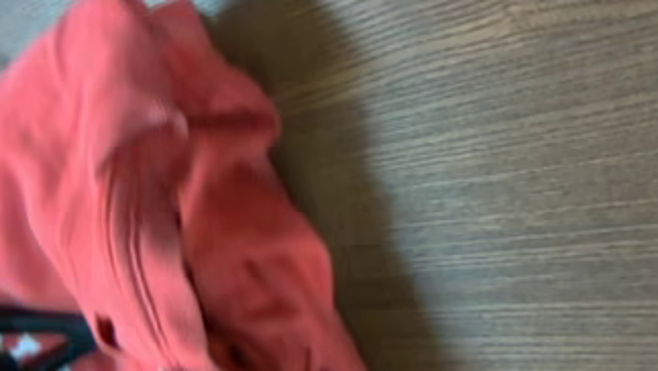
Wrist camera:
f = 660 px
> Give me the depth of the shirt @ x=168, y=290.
around 226 millimeters
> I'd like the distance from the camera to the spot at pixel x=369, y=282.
around 263 millimeters
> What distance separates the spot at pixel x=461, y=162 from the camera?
around 237 millimeters
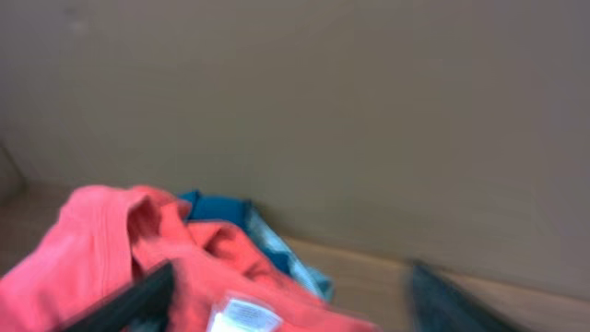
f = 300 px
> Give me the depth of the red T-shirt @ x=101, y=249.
around 182 millimeters
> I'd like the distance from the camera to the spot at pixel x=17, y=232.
around 388 millimeters
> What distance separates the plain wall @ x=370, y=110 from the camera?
around 276 millimeters
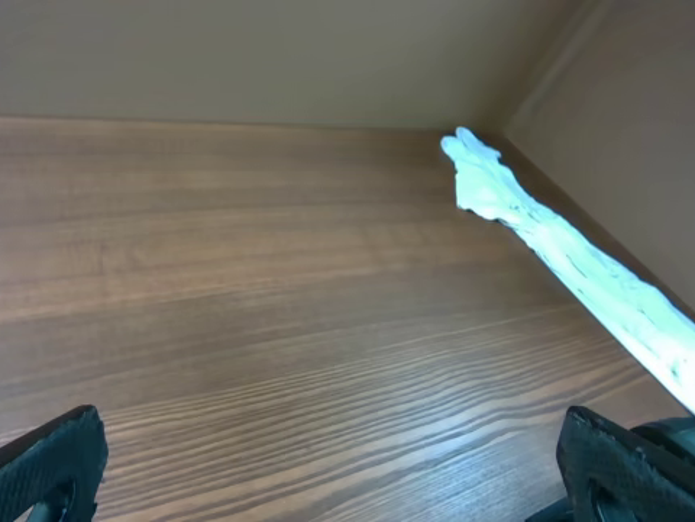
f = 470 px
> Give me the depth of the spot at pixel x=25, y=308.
around 465 millimeters
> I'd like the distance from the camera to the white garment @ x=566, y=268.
around 825 millimeters
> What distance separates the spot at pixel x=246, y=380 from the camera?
around 489 millimeters
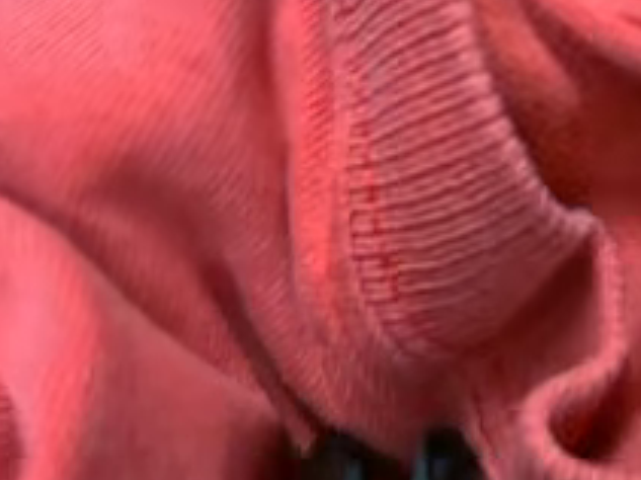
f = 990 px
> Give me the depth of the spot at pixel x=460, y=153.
around 78 millimeters
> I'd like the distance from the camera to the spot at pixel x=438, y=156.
around 79 millimeters
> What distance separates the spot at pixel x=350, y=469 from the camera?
around 87 millimeters
